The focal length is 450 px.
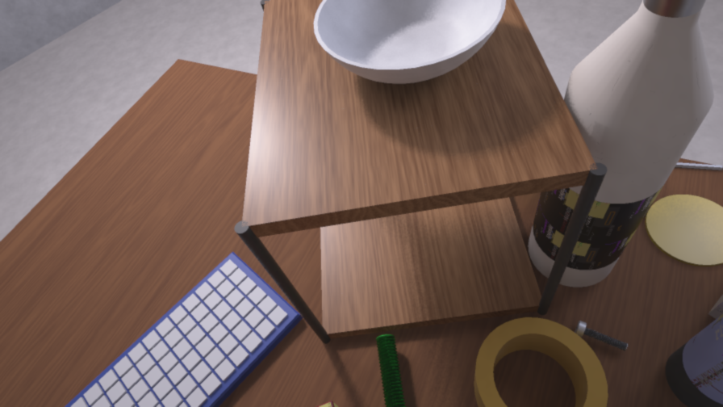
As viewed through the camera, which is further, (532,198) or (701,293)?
(532,198)

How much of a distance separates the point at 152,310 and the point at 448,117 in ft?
1.423

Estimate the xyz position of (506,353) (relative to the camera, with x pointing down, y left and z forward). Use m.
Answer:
(0.147, -0.142, 0.438)

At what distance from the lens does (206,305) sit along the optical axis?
52.0cm

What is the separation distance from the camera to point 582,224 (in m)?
0.316

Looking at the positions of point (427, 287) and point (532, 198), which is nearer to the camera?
point (427, 287)

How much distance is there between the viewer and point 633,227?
1.254 ft

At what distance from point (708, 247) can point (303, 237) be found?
1.464 feet

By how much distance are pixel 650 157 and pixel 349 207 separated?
0.205 m

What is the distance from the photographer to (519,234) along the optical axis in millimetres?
498

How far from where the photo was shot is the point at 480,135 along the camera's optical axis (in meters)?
0.306

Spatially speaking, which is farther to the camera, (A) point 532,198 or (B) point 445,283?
(A) point 532,198

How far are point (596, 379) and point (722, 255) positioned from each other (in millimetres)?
213

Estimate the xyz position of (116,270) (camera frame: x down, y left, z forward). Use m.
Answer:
(0.089, 0.324, 0.590)

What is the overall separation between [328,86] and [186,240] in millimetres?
344

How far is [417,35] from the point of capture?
14.75 inches

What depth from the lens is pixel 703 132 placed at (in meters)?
1.409

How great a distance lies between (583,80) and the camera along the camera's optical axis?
302 mm

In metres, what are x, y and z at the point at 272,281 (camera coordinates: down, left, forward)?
(0.094, 0.108, 0.538)

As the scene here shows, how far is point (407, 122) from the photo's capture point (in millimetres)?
325

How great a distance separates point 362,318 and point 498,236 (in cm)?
17.7
